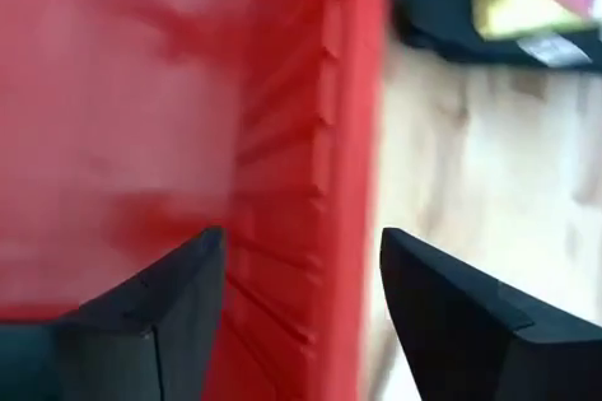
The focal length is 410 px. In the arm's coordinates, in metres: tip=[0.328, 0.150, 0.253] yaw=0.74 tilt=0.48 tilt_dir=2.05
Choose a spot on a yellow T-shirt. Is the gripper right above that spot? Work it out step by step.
Yellow T-shirt: pixel (518, 10)
Going straight down, the gripper lands at: (239, 232)
Error right in the picture ≈ 0.200 m
Error up in the picture ≈ 0.164 m
Picture right, in the arm's axes = (cos(yaw), sin(yaw)) = (cos(0.74), sin(0.74)) = (0.738, 0.674)
Picture up, in the arm's axes = (-sin(yaw), cos(yaw)) = (-0.674, 0.738)
Move = error right × picture right + error up × picture up = 0.200 × (0.738, 0.674) + 0.164 × (-0.674, 0.738) = (0.037, 0.256) m
Goal = tip + move = (0.328, 0.150) + (0.037, 0.256) = (0.365, 0.406) m
Length of the move = √(0.037² + 0.256²) = 0.259 m
Lined up (within 0.02 m)? 0.259 ≥ 0.02, so no
